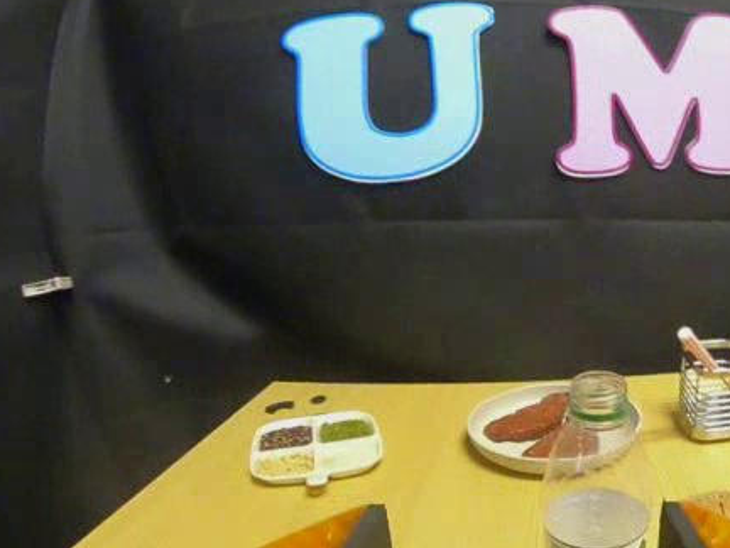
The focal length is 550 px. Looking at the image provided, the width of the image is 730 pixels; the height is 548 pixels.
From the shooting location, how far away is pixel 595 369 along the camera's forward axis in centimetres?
78.3

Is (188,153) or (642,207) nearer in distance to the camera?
(642,207)

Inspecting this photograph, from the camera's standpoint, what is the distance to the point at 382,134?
798mm

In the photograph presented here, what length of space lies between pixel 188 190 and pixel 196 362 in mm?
323

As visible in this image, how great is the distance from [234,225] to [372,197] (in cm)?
23.2

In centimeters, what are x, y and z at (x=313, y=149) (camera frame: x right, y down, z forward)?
(-8.5, -21.2, 82.2)

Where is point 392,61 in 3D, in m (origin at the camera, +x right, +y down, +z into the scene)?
(0.024, -0.364, 0.784)

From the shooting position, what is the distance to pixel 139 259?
0.909 metres

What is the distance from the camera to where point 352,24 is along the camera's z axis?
0.787 meters

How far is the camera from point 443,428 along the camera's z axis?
0.655 meters

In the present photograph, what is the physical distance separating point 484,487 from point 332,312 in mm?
432

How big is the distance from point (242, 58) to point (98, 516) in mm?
925

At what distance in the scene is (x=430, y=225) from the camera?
803 mm

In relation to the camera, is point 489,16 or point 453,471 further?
point 489,16

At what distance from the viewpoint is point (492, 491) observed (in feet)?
1.605

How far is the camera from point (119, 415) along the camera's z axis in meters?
0.903

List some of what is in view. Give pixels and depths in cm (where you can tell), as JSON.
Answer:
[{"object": "bottle", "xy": [597, 520], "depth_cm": 22.8}, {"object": "wire holder", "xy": [719, 389]}, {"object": "plate", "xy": [490, 449], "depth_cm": 54.0}]
